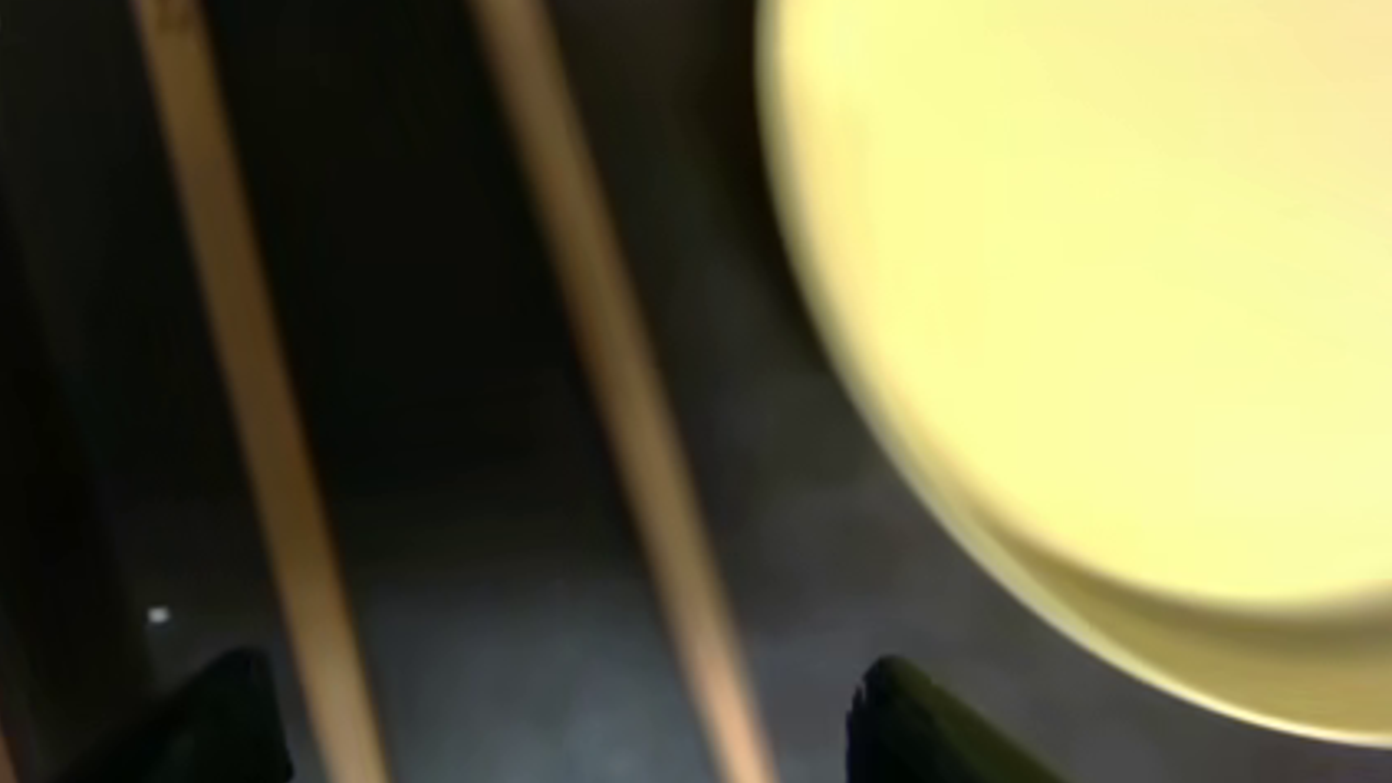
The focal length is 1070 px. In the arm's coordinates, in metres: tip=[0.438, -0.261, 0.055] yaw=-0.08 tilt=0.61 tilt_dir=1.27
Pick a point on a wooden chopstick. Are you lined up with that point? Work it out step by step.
Wooden chopstick: at (340, 735)
Where the gripper would land if lowered straight down: (502, 627)
Offset right in the image: about -0.022 m
Offset up in the image: about -0.014 m
Image right, in the arm's axes = (cos(yaw), sin(yaw)) = (cos(-0.08), sin(-0.08)) = (0.997, -0.080)
Image up, in the arm's axes = (-sin(yaw), cos(yaw)) = (0.080, 0.997)
Move = offset right * image right + offset up * image up = -0.022 * (0.997, -0.080) + (-0.014) * (0.080, 0.997) = (-0.023, -0.012) m
New position = tip + move = (0.438, -0.261) + (-0.023, -0.012) = (0.415, -0.273) m
Length of the move = sqrt((-0.023)^2 + (-0.012)^2) = 0.026 m
Lined up (within 0.02 m)? 0.026 >= 0.02, so no
